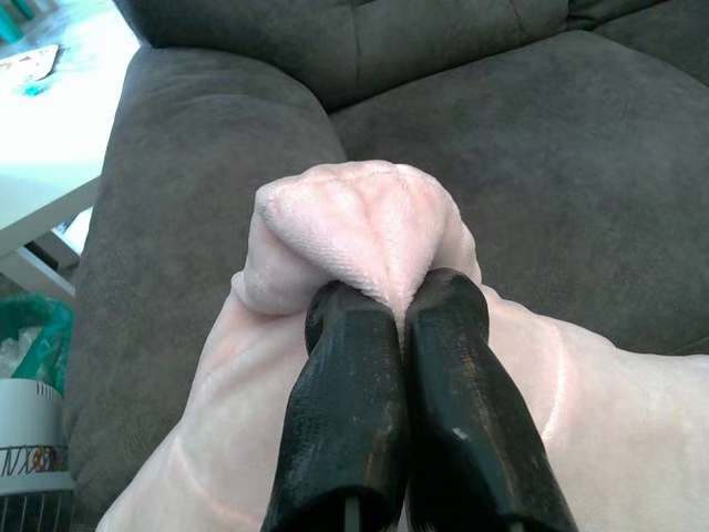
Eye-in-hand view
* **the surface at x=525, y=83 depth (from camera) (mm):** 606
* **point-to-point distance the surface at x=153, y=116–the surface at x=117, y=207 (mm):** 149
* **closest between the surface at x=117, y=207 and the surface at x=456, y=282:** surface at x=456, y=282
